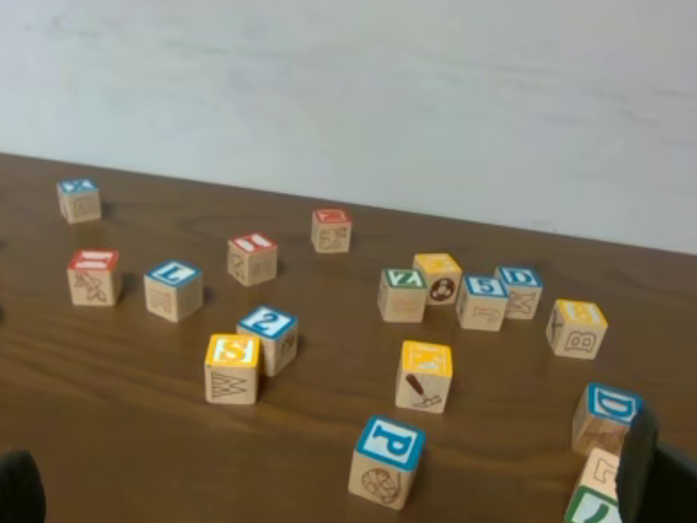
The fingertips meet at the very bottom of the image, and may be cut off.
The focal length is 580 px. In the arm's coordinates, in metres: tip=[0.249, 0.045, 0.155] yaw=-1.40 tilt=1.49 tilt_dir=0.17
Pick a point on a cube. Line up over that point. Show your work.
Cube: pixel (268, 323)
Going straight down, the gripper lands: below the image
Error right in the image ≈ -0.033 m
Error up in the image ≈ 0.247 m
Image right, in the arm's axes = (cos(yaw), sin(yaw)) = (cos(-1.40), sin(-1.40)) = (0.170, -0.985)
Image up, in the arm's axes = (-sin(yaw), cos(yaw)) = (0.985, 0.170)
Move = error right × image right + error up × image up = -0.033 × (0.170, -0.985) + 0.247 × (0.985, 0.170) = (0.238, 0.074) m
Target = tip + move = (0.249, 0.045) + (0.238, 0.074) = (0.487, 0.119) m
Length of the move = √(0.238² + 0.074²) = 0.249 m
Lined up before moving (within 0.02 m)? 0.249 ≥ 0.02, so no
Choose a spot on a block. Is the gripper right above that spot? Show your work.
Block: pixel (391, 444)
Going straight down, the gripper lands: below the image
Error right in the image ≈ 0.038 m
Error up in the image ≈ 0.152 m
Image right, in the arm's axes = (cos(yaw), sin(yaw)) = (cos(-1.40), sin(-1.40)) = (0.170, -0.985)
Image up, in the arm's axes = (-sin(yaw), cos(yaw)) = (0.985, 0.170)
Move = error right × image right + error up × image up = 0.038 × (0.170, -0.985) + 0.152 × (0.985, 0.170) = (0.156, -0.012) m
Target = tip + move = (0.249, 0.045) + (0.156, -0.012) = (0.405, 0.033) m
Length of the move = √(0.156² + (-0.012)²) = 0.156 m
Lined up (within 0.02 m)? 0.156 ≥ 0.02, so no
